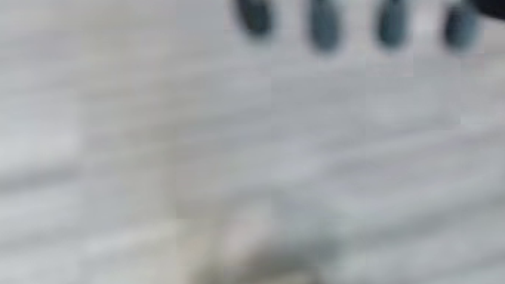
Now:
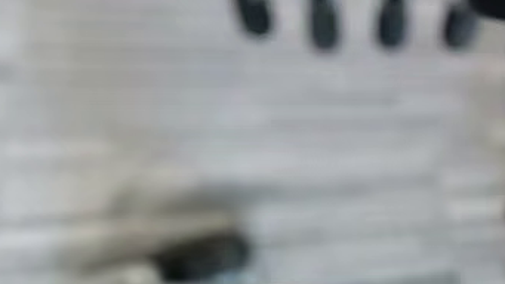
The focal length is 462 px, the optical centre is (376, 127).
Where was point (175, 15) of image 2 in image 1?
[220, 78]
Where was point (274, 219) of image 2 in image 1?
[357, 268]
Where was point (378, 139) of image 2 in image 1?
[446, 164]
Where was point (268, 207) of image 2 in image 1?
[348, 256]
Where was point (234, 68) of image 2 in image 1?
[287, 120]
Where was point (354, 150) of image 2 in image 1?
[423, 180]
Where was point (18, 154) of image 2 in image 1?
[98, 249]
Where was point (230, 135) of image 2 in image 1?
[295, 189]
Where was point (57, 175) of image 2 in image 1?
[137, 263]
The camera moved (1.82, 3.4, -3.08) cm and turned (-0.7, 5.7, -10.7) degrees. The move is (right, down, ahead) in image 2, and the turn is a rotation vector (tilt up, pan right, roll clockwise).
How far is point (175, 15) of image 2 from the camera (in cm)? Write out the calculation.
Match in image 1: (220, 78)
Lens distortion: small
Without the rotation = (220, 78) rotated by (0.7, -5.7, 10.7) degrees = (180, 37)
Disparity in y = 37 - 15 = 22 px
Pixels from centre = 37 - 127 = -90 px
Depth = (focal length × move down - pixels from centre × move ahead) / disparity = (462 × 3.4 - (-90) × (-3.08)) / 22 = (1570.8 - 277.2) / 22 = 1293.6 / 22 = 58.8 cm
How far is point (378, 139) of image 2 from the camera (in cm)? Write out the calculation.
Match in image 1: (446, 164)
Lens distortion: small
Without the rotation = (446, 164) rotated by (0.7, -5.7, 10.7) degrees = (392, 166)
Disparity in y = 166 - 139 = 27 px
Pixels from centre = 166 - 127 = 39 px
Depth = (focal length × move down - pixels from centre × move ahead) / disparity = (462 × 3.4 - 39 × (-3.08)) / 27 = (1570.8 - (-120.12)) / 27 = 1690.92 / 27 = 62.6 cm
